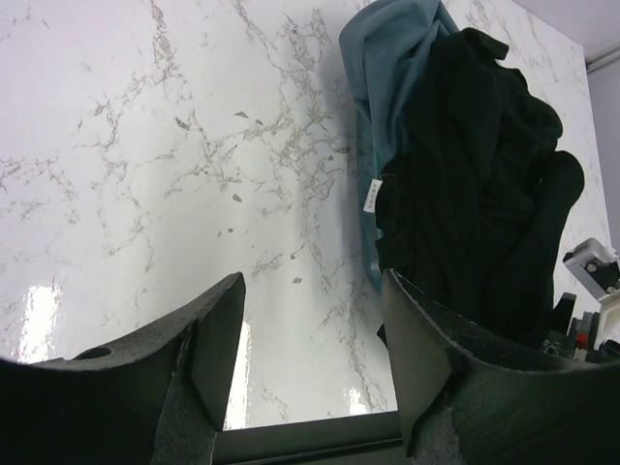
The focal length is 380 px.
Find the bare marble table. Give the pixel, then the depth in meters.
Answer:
(146, 174), 0.342 meters

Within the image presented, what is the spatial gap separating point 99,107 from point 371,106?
248 mm

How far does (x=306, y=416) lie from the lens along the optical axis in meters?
0.377

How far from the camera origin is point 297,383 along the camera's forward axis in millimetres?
378

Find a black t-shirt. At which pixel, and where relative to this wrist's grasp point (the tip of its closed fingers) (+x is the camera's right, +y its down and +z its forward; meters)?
(475, 165), offset (0.139, -0.078, 0.175)

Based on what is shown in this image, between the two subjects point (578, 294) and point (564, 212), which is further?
point (578, 294)

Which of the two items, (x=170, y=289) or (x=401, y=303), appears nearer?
(x=401, y=303)

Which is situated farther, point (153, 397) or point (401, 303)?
point (401, 303)

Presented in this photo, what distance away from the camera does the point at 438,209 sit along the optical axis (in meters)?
0.335

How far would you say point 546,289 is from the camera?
37.9 centimetres

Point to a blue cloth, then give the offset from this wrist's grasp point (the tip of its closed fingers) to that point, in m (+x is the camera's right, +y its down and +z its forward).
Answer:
[387,58], offset (0.071, -0.186, 0.210)

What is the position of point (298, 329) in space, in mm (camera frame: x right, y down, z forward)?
(-17, 98, 388)

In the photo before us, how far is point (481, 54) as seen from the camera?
0.387 metres

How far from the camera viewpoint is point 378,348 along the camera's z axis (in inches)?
16.96

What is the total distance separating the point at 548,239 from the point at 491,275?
0.222 ft

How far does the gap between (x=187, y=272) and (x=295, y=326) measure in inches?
4.77

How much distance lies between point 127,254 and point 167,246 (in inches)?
1.31

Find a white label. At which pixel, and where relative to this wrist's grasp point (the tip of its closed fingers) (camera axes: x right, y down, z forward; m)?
(373, 197), offset (0.054, -0.052, 0.194)

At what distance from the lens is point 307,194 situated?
0.421 metres

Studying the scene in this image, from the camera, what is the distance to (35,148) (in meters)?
0.304

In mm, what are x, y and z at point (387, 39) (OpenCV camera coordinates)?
(70, -188, 362)
